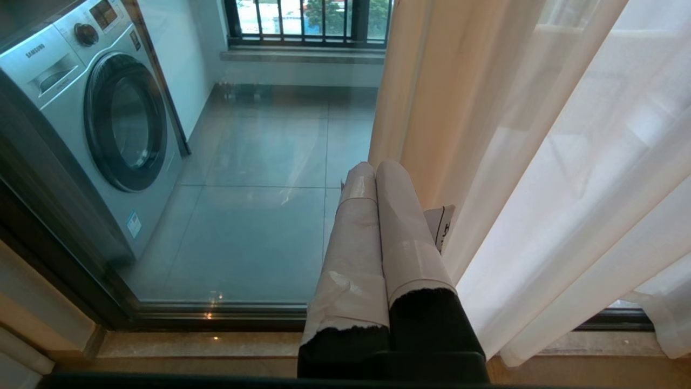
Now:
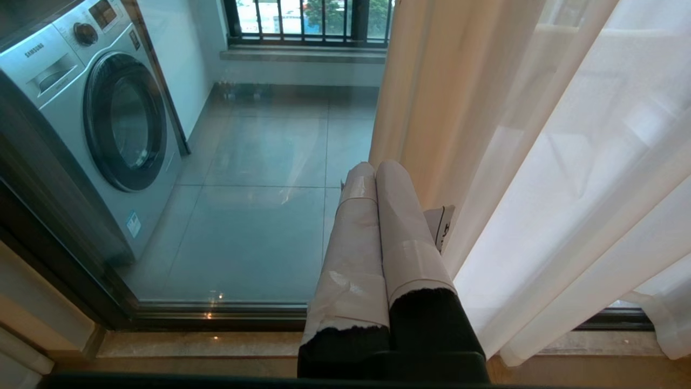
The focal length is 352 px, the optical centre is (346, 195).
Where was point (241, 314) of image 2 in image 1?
[241, 314]
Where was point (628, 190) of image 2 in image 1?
[628, 191]
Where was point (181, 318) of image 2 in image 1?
[182, 318]
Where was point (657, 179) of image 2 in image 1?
[658, 179]
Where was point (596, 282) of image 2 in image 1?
[596, 283]
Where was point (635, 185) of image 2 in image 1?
[635, 185]
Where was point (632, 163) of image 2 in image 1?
[633, 164]
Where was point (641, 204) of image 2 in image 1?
[641, 205]
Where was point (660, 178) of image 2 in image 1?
[661, 178]
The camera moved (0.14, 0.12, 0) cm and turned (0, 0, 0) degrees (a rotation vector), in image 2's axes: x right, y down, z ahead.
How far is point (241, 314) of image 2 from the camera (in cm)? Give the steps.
In image 1: (241, 314)
Lens distortion: small
With the camera's turn undone = (241, 314) rotated by (0, 0, 0) degrees = (241, 314)
Shift in x = 241 - 241 = 0 px, too small to triangulate
Depth ≈ 94.3 cm
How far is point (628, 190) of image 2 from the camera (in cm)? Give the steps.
In image 1: (628, 191)
Lens distortion: small
With the camera's turn undone = (628, 191) rotated by (0, 0, 0) degrees = (628, 191)
Shift in y = 191 - 190 = 1 px, too small to triangulate
Depth ≈ 52.8 cm
